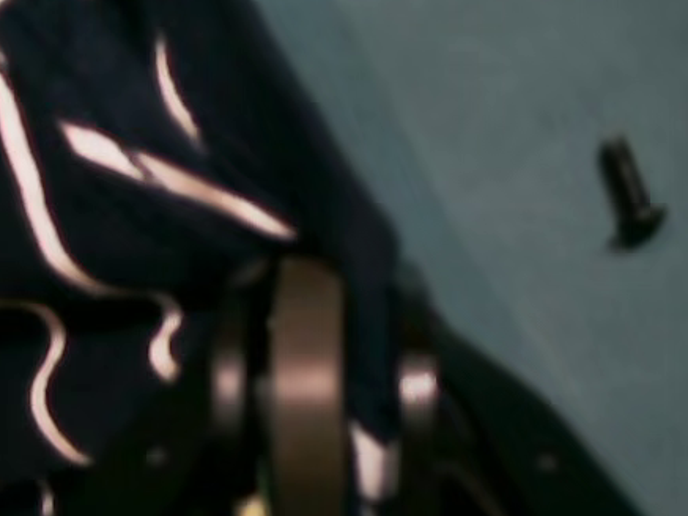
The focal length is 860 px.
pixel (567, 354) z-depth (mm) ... 158
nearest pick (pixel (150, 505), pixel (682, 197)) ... pixel (150, 505)
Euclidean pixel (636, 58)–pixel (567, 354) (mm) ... 52
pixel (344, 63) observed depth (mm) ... 170
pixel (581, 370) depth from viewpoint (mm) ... 157
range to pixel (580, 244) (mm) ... 156
